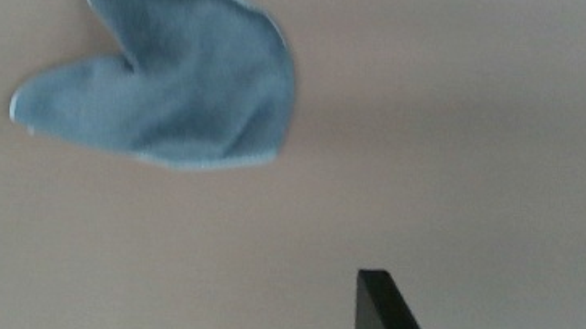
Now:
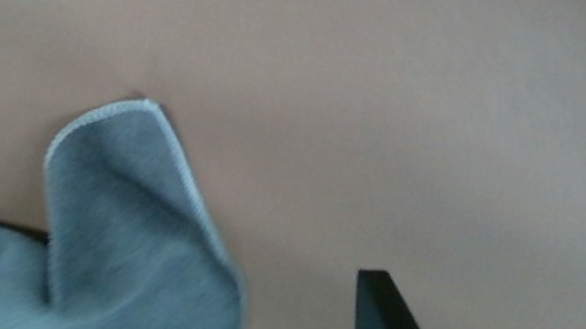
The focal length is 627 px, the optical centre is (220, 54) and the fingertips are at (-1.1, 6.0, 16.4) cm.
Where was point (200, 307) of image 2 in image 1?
[246, 42]
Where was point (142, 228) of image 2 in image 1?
[172, 2]
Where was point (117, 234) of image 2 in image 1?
[156, 13]
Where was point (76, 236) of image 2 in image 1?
[128, 25]
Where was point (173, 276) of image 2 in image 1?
[213, 28]
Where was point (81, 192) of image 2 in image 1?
out of view
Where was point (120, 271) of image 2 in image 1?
[173, 37]
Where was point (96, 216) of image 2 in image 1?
[135, 8]
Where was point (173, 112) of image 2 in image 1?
out of view
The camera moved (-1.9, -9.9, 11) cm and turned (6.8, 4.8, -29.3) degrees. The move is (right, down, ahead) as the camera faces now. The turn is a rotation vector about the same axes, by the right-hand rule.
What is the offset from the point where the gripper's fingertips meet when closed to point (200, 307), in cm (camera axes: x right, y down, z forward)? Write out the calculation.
In image 1: (246, 42)
Lens distortion: small
With the camera's turn undone = (246, 42) rotated by (-6.8, -4.8, 29.3) degrees = (179, 115)
Disparity in y = 115 − 307 = -192 px
Pixels from centre = 115 − 54 = 61 px
Depth = (focal length × move down − pixels from centre × move ahead) ÷ disparity = (627 × (-9.9) − 61 × 11) ÷ (-192) = (-6207.3 − 671) ÷ (-192) = -6878.3 ÷ (-192) = 35.8 cm
Right of the camera ≈ -1.1 cm
Down from the camera ≈ 14.6 cm
From the fingertips = (right, down, depth) − fingertips = (-1.1, 14.6, 35.8) − (-1.1, 6.0, 16.4) = (0.0, 8.6, 19.4) cm
Would the fingertips close on that exact spot? no
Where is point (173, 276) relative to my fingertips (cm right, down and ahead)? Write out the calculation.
In image 1: (213, 28)
Lens distortion: small
With the camera's turn undone = (213, 28) rotated by (-6.8, -4.8, 29.3) degrees = (157, 86)
Disparity in y = 86 − 276 = -190 px
Pixels from centre = 86 − 54 = 32 px
Depth = (focal length × move down − pixels from centre × move ahead) ÷ disparity = (627 × (-9.9) − 32 × 11) ÷ (-190) = (-6207.3 − 352) ÷ (-190) = -6559.3 ÷ (-190) = 34.5 cm
Right of the camera = (x − centre x) × depth ÷ focal length = (173 − 220) × 34.5 ÷ 627 = -2.6 cm
Down from the camera = (y − centre y) × depth ÷ focal length = (276 − 54) × 34.5 ÷ 627 = 12.2 cm
From the fingertips = (right, down, depth) − fingertips = (-2.6, 12.2, 34.5) − (-1.1, 6.0, 16.4) = (-1.5, 6.2, 18.1) cm
Would the fingertips close on that exact spot? no
